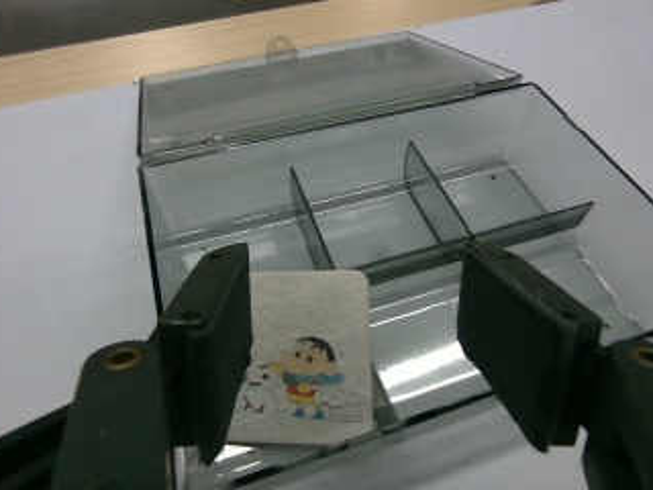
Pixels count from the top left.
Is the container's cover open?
Yes, the cover is folded back, leaving the compartments exposed.

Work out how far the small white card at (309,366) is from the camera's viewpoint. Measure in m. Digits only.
0.145

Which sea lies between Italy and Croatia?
The Adriatic Sea

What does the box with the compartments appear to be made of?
It seems to be made of clear, grey-tinted plastic.

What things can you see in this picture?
An open divided box, a cartoon-printed square, black gripper fingers, a table

